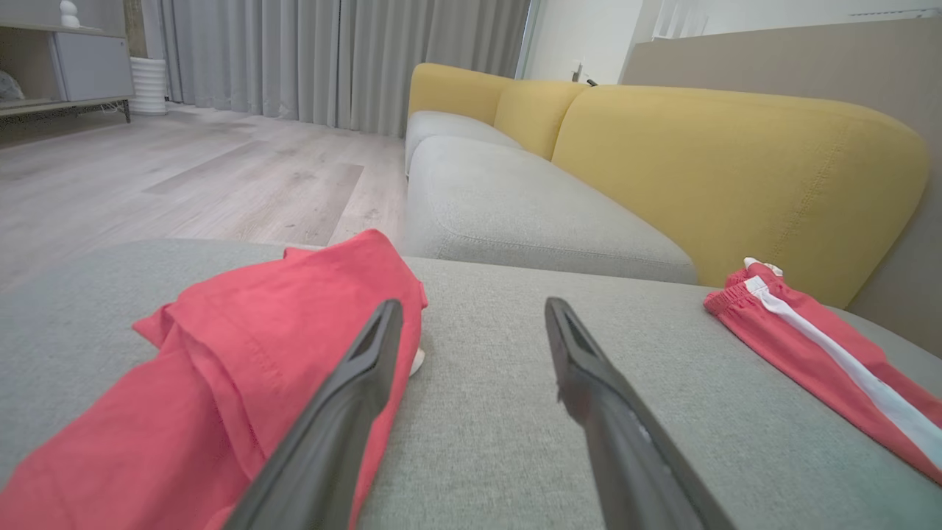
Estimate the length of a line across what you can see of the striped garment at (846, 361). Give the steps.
Actual size ≈ 6.2 cm
Endpoints: (818, 398), (865, 337)
Size in the image = √((865 − 818)² + (398 − 337)²) = 77 px
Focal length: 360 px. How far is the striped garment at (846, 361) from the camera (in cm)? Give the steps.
Distance from the camera = focal length × actual size / size in the image = 360 × 6.2 / 77 = 29.0 cm
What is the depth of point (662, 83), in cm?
139.7
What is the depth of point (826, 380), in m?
0.280
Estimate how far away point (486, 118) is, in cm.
263.2
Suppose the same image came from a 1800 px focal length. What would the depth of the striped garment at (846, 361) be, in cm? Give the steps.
Distance from the camera = focal length × actual size / size in the image = 1800 × 6.2 / 77 = 144.9 cm
